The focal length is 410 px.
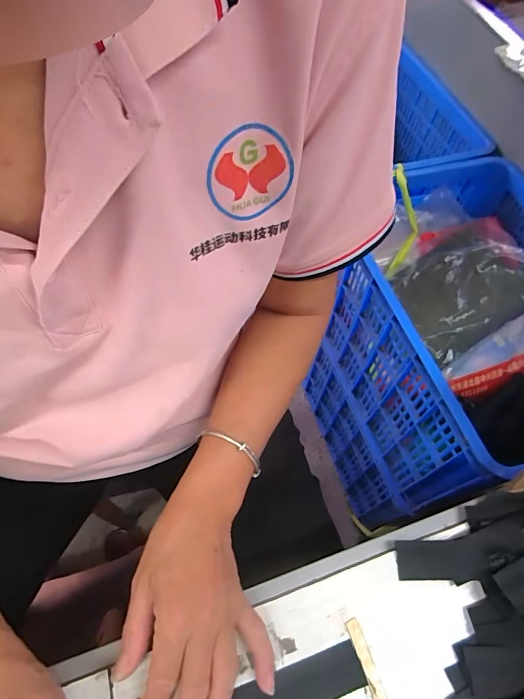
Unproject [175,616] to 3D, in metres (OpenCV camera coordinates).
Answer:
(-0.058, 0.179, 0.255)

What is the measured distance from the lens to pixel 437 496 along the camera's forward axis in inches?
26.96

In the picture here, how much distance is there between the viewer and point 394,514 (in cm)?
91.7

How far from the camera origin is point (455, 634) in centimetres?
30.2

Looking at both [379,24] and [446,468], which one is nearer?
[379,24]

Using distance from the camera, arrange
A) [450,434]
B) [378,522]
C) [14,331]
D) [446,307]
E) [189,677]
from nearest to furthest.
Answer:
[14,331], [189,677], [450,434], [446,307], [378,522]

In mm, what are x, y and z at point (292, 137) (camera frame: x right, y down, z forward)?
(15, -101, 212)

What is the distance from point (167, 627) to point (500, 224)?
0.957 m

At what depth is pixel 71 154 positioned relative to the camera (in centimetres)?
16.7

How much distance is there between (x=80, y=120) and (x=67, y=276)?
2.95 inches

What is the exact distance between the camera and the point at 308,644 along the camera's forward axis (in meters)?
0.291

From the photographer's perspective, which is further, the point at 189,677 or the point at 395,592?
the point at 395,592

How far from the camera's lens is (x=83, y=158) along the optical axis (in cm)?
16.9

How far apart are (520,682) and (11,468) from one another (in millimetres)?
448

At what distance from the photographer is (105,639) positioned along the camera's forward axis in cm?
68.1

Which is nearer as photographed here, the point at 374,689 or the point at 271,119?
the point at 271,119

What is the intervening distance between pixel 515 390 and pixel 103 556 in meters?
1.002

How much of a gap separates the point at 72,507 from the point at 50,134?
1.509ft

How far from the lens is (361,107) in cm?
24.2

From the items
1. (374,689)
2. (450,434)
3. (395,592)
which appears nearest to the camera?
(374,689)

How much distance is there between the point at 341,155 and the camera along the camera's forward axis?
0.260 m

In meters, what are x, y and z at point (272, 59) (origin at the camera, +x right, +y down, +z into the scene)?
(0.004, -0.122, 0.189)

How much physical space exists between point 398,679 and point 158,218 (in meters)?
0.355
